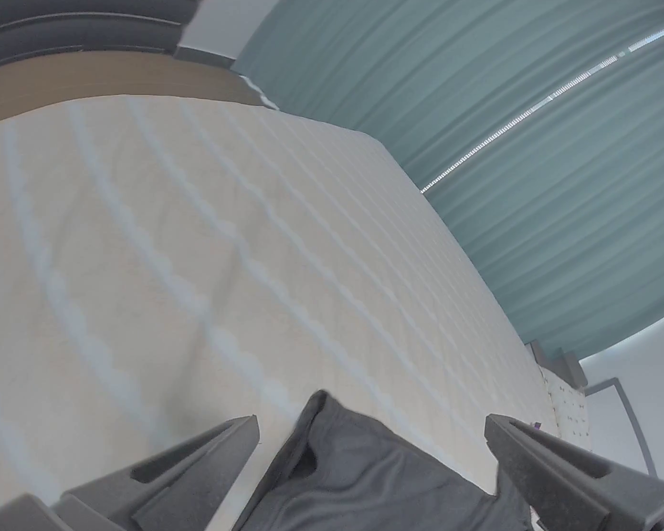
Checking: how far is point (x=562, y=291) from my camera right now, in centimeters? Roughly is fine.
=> Approximately 117 centimeters.
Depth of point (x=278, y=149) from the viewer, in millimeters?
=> 420 millimeters or so.
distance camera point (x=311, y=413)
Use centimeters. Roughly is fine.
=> It's about 18 centimeters away.
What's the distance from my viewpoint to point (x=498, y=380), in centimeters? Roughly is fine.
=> Estimated at 51 centimeters.
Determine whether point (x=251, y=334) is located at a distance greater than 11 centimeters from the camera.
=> Yes
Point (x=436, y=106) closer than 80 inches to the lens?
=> Yes
